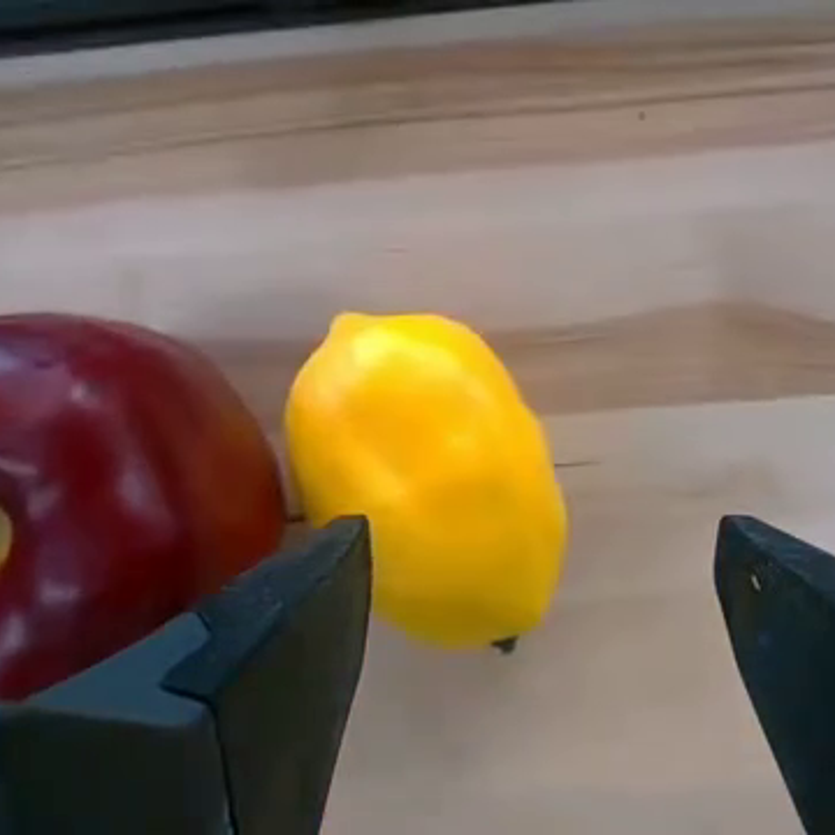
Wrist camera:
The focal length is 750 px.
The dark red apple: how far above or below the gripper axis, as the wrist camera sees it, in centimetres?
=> Up by 1.1 cm
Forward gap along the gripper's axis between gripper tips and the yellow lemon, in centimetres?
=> 2.4 cm
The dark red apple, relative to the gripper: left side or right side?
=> Left
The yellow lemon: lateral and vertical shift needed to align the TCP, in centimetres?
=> Left by 2.0 cm / up by 0.1 cm
